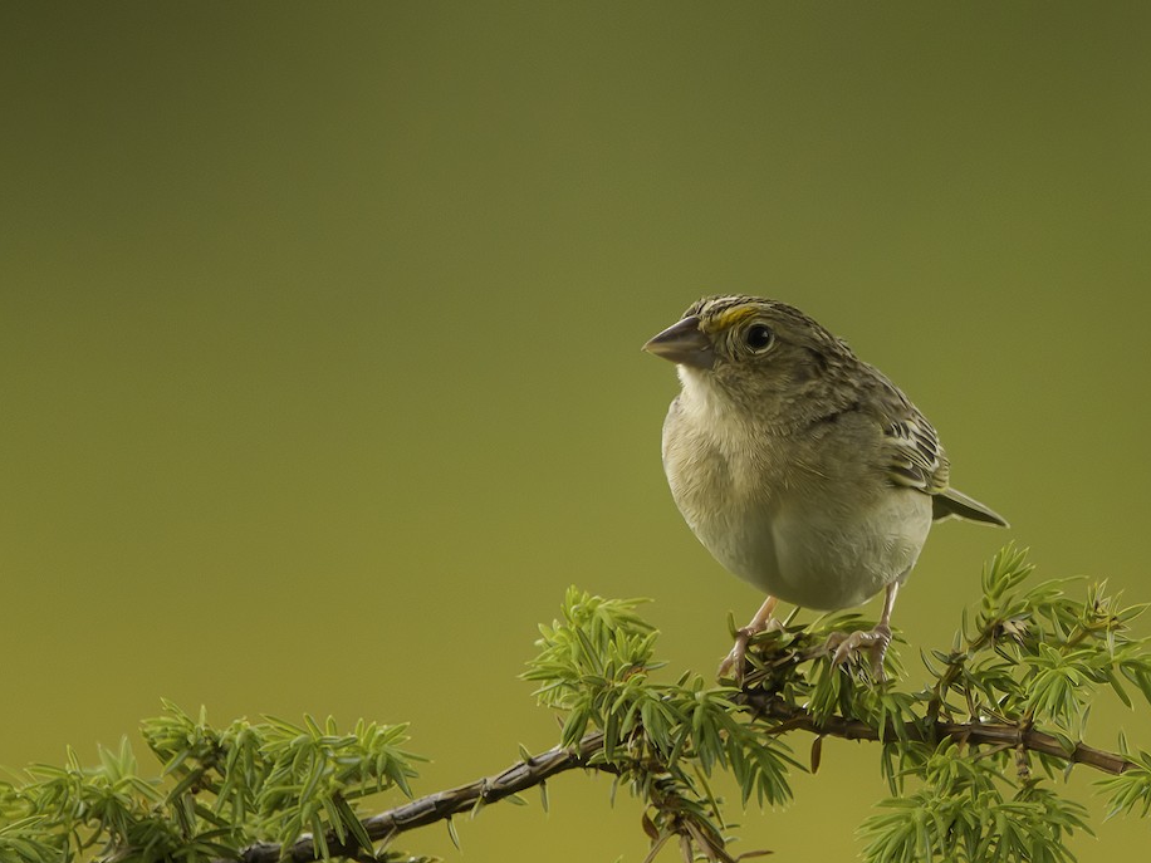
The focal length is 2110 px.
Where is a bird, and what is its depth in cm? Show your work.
Location: (801, 465)
Edges: (698, 302), (881, 678)
Size in the image = √((881 - 698)² + (678 - 302)²) = 418 px
Physical size ≈ 7.7 cm
Distance = focal length × physical size / size in the image = 2110 × 7.7 / 418 = 38.9 cm
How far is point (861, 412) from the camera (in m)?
0.395
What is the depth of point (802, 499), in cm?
37.7
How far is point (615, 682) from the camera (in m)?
0.305
